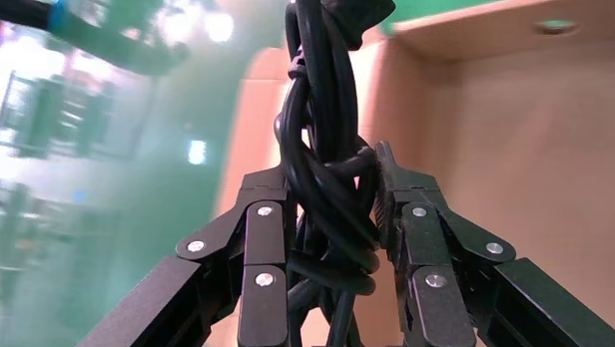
<question>depth of the spot at pixel column 384, row 38
[mm] No need to be exact.</question>
<answer>340 mm</answer>
<question>The spot at pixel column 262, row 321 closer than 40 mm to the lens? (Y/N)</question>
<answer>N</answer>
<question>Need depth of the spot at pixel column 302, row 197 from the camera. [mm] No need to be exact.</question>
<answer>134 mm</answer>
